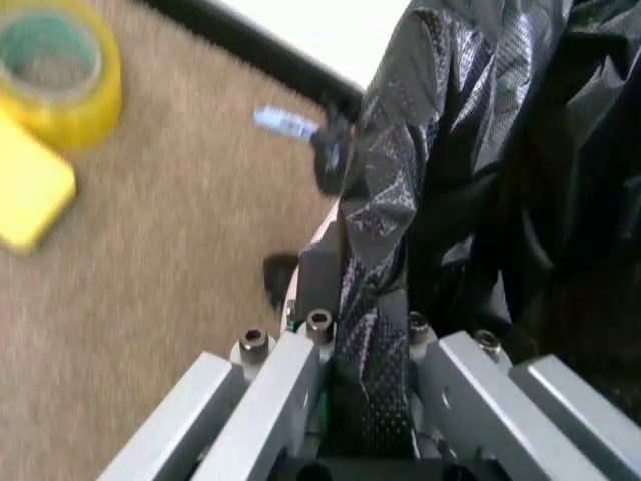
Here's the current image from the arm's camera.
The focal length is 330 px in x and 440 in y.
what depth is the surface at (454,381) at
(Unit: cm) Around 7.8 cm
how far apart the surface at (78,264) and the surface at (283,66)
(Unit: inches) Around 12.7 in
